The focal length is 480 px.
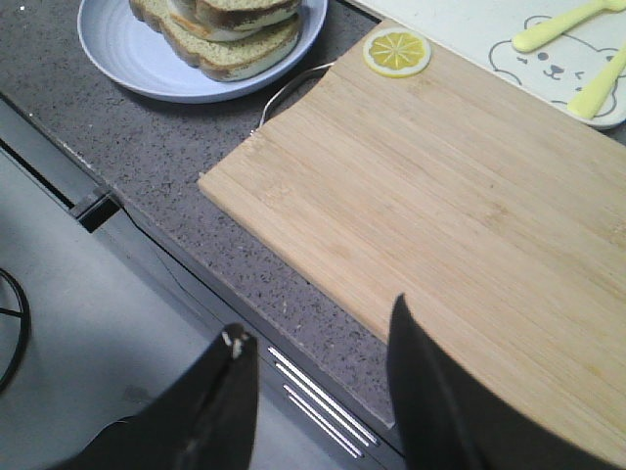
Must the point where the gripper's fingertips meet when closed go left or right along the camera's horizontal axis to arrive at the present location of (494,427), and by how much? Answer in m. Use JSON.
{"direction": "right", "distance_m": 0.023}

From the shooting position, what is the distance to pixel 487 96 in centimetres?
39.7

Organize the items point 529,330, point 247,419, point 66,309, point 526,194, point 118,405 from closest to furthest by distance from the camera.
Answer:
point 247,419 → point 529,330 → point 526,194 → point 118,405 → point 66,309

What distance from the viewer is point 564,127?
0.38m

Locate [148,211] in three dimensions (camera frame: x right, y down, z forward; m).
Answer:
(-0.125, -0.010, 0.372)

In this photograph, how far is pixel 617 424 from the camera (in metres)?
0.28

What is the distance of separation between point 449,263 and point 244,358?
0.829ft

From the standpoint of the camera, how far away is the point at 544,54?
437mm

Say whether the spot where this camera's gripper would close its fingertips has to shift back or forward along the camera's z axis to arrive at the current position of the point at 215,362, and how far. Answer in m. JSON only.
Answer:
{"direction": "back", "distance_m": 0.025}

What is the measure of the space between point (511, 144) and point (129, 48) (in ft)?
1.14

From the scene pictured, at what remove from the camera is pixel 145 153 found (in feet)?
1.31

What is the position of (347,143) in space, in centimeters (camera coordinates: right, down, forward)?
(3.0, -6.3, 37.9)

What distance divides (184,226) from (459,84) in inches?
9.94

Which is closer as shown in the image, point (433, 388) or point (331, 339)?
point (433, 388)

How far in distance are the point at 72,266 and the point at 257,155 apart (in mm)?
1074

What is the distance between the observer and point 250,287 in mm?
340

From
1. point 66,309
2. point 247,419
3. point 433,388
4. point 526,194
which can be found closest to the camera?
point 433,388

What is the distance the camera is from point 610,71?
42.1cm

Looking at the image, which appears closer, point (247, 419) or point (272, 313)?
point (247, 419)

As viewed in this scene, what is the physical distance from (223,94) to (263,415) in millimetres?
882

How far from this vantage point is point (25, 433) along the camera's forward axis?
107.7 cm

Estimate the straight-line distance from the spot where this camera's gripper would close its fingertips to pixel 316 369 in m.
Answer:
0.22

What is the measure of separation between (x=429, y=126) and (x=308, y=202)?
0.12 metres

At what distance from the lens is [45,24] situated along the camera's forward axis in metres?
0.48

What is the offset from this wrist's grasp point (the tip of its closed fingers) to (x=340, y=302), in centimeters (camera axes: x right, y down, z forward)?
(1.8, 2.1, 20.6)

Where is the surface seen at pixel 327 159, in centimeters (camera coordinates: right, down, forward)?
(1.3, -5.0, 37.2)

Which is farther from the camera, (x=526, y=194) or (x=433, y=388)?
(x=526, y=194)
